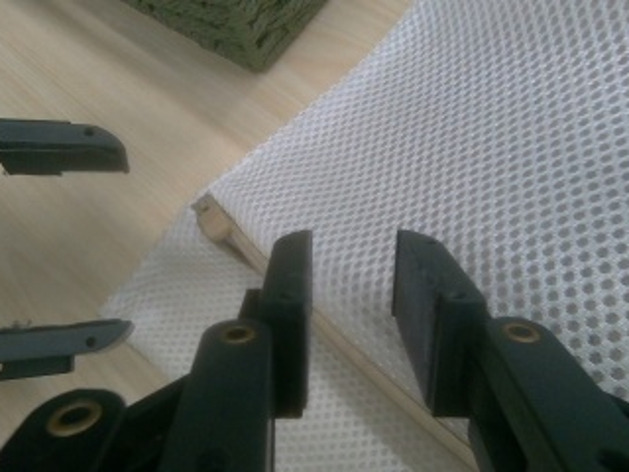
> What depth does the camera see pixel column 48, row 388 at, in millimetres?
Depth: 199 millimetres.
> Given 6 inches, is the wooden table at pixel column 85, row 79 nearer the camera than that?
No.
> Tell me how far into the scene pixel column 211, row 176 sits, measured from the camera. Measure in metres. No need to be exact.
Around 0.22 metres.
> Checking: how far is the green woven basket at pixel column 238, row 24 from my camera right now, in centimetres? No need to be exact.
The green woven basket at pixel column 238, row 24 sits about 20 centimetres away.
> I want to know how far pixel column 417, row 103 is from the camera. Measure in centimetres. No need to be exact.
Approximately 17 centimetres.
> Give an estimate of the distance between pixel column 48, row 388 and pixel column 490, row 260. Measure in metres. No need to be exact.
Roughly 0.20 metres in a straight line.
